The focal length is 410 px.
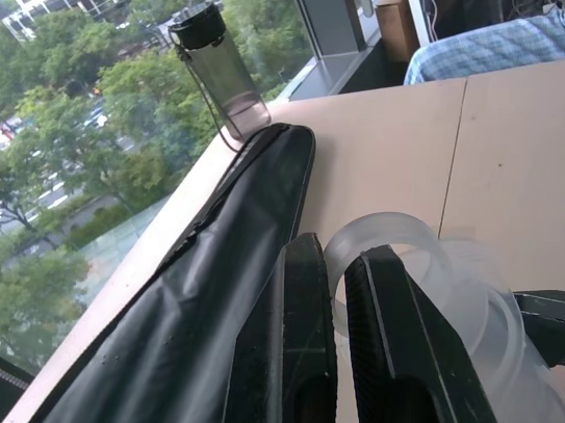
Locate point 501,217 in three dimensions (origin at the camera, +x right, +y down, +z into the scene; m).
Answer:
(0.185, 0.005, 0.339)

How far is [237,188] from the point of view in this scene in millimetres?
467

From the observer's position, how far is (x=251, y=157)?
1.678 feet

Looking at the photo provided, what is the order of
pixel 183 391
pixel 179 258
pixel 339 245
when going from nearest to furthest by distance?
pixel 339 245 → pixel 183 391 → pixel 179 258

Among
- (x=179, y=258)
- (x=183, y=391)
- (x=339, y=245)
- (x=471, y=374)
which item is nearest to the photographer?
(x=471, y=374)

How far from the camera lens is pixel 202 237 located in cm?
41.5

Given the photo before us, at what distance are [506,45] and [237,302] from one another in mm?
783

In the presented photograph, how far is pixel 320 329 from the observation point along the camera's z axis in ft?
0.21

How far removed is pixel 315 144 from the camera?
0.51m

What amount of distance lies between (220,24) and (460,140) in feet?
1.01

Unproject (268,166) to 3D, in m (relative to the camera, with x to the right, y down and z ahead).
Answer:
(-0.014, -0.052, 0.486)

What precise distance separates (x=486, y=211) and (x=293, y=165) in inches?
8.28

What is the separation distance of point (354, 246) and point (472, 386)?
4.0cm

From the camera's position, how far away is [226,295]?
346 mm

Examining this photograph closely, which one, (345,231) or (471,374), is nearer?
(471,374)

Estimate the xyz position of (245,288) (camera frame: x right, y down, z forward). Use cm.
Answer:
(-3.1, 6.6, 34.7)

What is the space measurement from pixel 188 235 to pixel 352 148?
0.22 metres

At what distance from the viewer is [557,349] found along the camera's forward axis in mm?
123

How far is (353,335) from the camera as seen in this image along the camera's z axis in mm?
78

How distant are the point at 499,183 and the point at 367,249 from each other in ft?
1.08

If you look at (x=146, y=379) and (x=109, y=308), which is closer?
(x=146, y=379)

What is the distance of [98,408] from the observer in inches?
11.97

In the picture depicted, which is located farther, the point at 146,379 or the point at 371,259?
the point at 146,379
